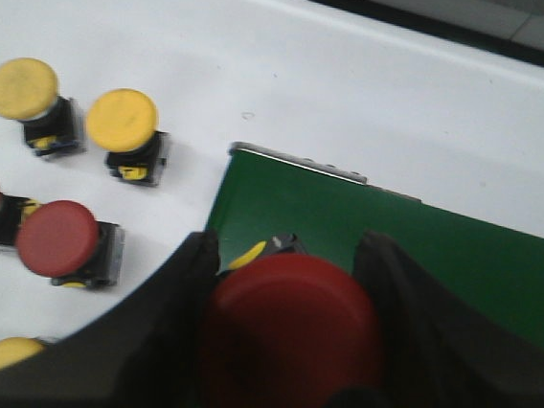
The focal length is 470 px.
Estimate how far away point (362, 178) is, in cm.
26.3
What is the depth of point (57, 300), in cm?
29.2
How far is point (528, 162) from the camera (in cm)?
35.3
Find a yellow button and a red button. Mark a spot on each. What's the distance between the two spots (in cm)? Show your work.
Yellow button: at (23, 86), depth ≈ 26.0 cm
Red button: at (57, 238), depth ≈ 23.3 cm
Difference across the image ≈ 8.5 cm
Depth difference = 26.0 − 23.3 = 2.7 cm
Total distance = √(difference across the image² + depth difference²) = √(8.5² + 2.7²) = 8.9 cm
